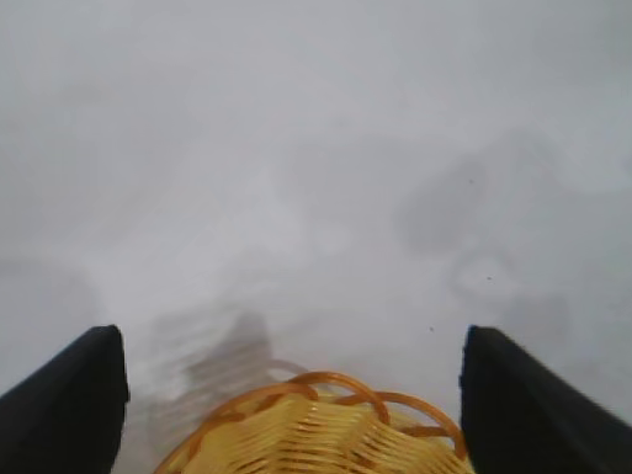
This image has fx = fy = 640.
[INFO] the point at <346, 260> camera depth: 28.4 centimeters
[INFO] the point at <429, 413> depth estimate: 26.6 centimeters
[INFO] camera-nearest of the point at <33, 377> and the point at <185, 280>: the point at <33, 377>
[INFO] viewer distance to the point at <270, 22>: 29.4 centimeters
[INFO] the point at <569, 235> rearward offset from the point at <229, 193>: 4.7 centimeters
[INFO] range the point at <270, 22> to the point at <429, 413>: 18.7 centimeters
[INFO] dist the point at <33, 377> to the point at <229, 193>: 18.2 centimeters
